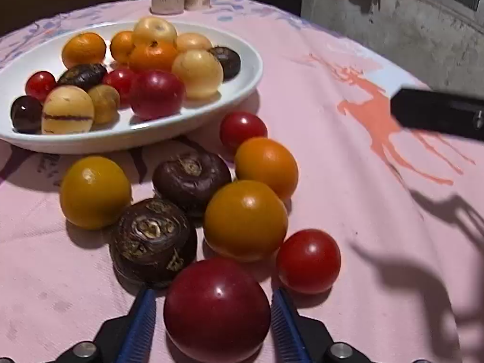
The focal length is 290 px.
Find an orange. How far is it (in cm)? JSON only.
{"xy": [260, 159], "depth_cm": 14.4}
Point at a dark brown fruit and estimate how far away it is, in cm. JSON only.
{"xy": [152, 245], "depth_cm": 12.0}
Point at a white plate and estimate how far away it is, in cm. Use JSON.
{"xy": [7, 84], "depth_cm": 20.7}
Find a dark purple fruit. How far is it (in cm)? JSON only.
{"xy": [26, 108], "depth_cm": 16.6}
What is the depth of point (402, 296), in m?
0.127
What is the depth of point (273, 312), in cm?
11.5
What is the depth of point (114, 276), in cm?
13.2
